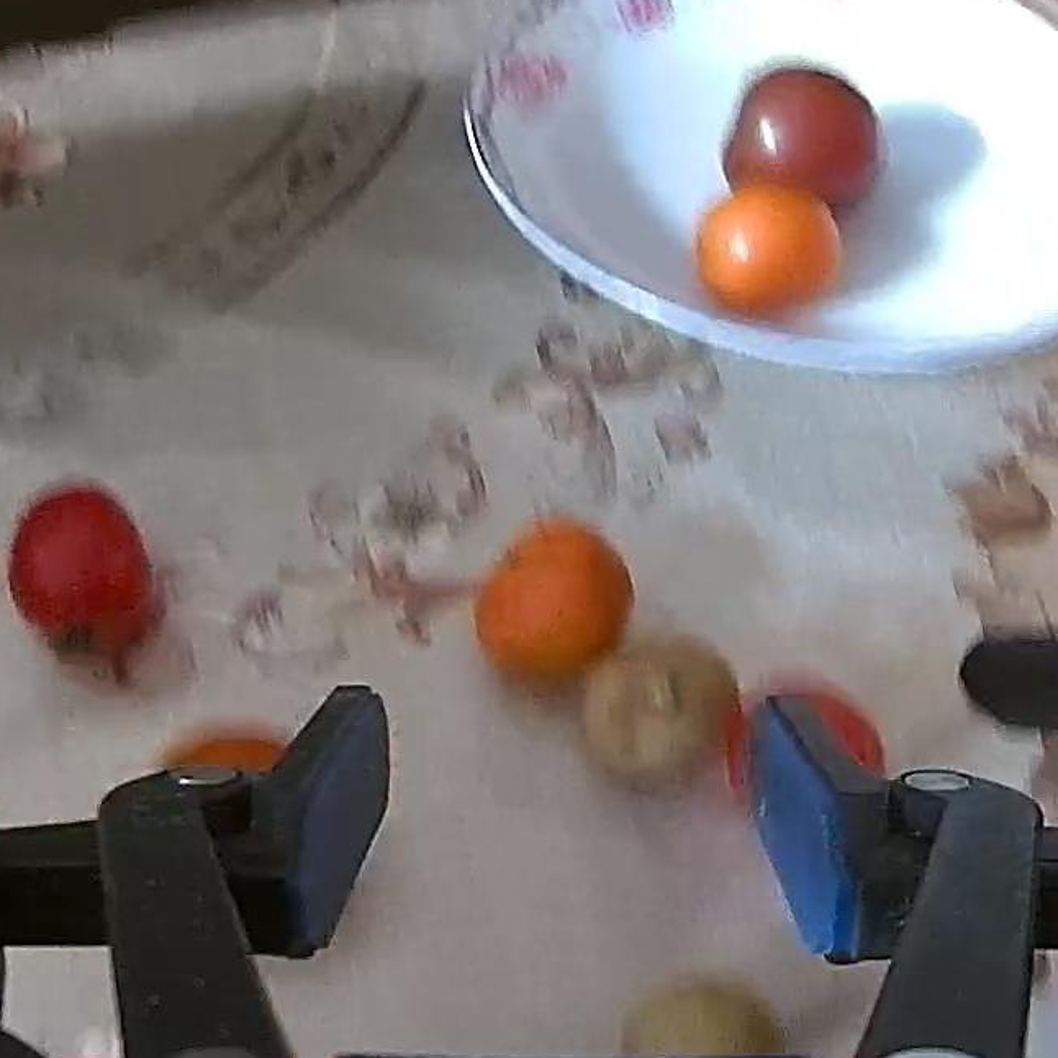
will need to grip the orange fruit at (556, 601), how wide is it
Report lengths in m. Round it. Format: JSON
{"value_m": 0.03}
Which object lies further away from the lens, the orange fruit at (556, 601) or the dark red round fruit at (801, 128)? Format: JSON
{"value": "dark red round fruit"}
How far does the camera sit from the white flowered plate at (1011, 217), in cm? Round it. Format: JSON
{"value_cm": 32}
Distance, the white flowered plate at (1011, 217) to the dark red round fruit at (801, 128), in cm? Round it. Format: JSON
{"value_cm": 7}
